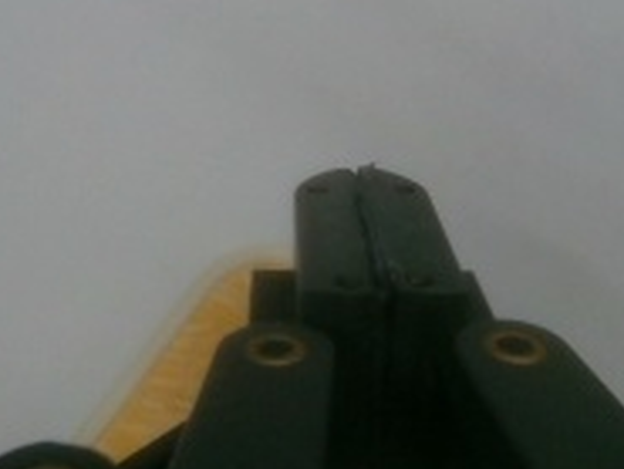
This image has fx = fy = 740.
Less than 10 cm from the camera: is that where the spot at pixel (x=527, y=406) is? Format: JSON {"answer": true}
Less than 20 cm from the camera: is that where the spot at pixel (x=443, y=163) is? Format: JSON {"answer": true}
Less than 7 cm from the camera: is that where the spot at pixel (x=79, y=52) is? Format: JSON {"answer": false}
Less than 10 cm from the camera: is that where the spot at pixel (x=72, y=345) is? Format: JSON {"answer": false}
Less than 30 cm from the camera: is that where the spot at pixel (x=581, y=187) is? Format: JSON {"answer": true}
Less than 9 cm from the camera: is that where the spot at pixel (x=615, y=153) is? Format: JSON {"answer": false}
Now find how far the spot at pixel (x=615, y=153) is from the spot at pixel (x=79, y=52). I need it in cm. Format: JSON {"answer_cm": 12.3}
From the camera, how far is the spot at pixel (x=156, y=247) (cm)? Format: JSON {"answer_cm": 14.9}
